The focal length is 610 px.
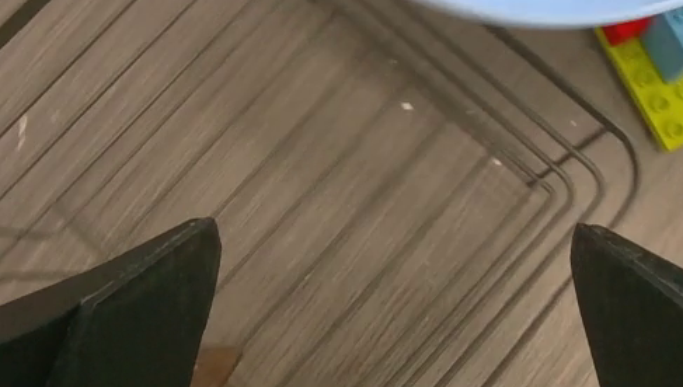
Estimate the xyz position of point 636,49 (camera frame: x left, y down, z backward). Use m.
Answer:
(-0.163, -0.079, -0.316)

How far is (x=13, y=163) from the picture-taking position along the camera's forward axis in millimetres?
393

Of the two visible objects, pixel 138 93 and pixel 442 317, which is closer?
pixel 442 317

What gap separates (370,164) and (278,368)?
0.125 metres

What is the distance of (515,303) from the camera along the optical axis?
0.329 m

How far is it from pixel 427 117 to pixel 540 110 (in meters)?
0.066

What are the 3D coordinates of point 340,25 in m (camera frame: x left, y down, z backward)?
(0.000, -0.103, -0.369)

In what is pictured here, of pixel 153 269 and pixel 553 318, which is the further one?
pixel 553 318

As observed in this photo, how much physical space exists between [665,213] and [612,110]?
66mm

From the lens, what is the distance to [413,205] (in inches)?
13.65

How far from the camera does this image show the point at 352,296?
0.345 metres

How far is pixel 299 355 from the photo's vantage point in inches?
13.64

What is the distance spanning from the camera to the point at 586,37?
34.2 cm

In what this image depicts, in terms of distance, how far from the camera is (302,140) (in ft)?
1.192

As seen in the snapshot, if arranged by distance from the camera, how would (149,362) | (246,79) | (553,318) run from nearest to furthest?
(149,362), (553,318), (246,79)

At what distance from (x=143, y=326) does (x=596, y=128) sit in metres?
0.294

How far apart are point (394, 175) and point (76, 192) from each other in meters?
0.193

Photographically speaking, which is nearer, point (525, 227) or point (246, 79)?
point (525, 227)

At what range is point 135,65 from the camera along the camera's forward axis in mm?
389

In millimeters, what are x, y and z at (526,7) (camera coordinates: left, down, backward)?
(-53, -53, -166)

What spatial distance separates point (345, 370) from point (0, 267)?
0.712ft

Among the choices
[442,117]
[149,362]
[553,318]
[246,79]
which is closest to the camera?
[149,362]

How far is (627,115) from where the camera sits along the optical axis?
1.090 feet
